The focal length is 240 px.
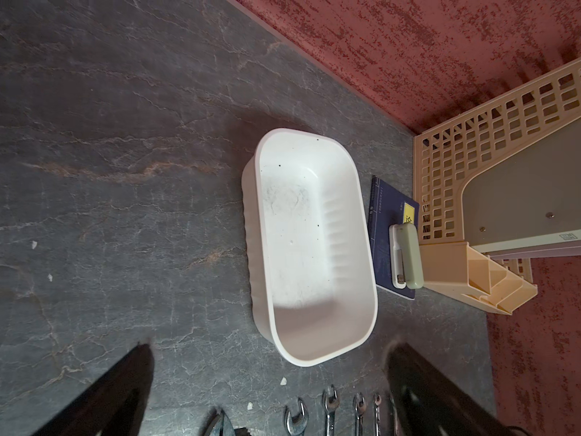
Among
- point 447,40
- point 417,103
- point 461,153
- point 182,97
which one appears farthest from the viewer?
point 417,103

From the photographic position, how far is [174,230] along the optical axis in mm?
260

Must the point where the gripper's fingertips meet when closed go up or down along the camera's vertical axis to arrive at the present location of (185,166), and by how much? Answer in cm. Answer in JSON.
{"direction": "up", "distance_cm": 10.7}

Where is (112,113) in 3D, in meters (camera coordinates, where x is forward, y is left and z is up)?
(0.243, 0.189, 0.103)

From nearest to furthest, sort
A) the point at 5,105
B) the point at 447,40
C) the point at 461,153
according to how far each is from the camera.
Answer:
1. the point at 5,105
2. the point at 447,40
3. the point at 461,153

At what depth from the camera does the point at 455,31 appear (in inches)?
16.48

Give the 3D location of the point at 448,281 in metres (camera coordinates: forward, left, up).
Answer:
(0.450, -0.272, -0.102)

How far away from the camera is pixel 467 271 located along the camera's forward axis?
432 millimetres

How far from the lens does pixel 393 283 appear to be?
45.0cm

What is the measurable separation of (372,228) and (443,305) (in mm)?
264

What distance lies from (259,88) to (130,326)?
0.330 m

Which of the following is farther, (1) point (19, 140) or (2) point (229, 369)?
(2) point (229, 369)

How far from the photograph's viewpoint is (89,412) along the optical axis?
0.197ft

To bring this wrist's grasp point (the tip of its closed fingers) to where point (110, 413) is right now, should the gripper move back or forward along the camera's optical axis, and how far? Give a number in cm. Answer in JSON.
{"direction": "back", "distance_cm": 2.7}

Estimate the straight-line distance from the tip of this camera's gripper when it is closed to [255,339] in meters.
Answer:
0.221

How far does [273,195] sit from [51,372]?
0.276 m

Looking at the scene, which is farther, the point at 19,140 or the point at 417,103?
the point at 417,103

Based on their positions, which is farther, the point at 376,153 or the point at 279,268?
the point at 376,153

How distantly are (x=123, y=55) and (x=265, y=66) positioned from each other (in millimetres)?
198

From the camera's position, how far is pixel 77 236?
20.9 cm

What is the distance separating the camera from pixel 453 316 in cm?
57.0

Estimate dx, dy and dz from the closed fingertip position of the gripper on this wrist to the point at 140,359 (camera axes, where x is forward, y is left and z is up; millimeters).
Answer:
(-11, 46, 2)

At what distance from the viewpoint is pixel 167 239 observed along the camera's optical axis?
25.5 centimetres

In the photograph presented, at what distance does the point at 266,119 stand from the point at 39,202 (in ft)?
0.909

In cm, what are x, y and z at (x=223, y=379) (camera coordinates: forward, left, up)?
(26.5, 7.5, -16.7)

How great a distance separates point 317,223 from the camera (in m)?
0.381

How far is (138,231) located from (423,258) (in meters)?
0.487
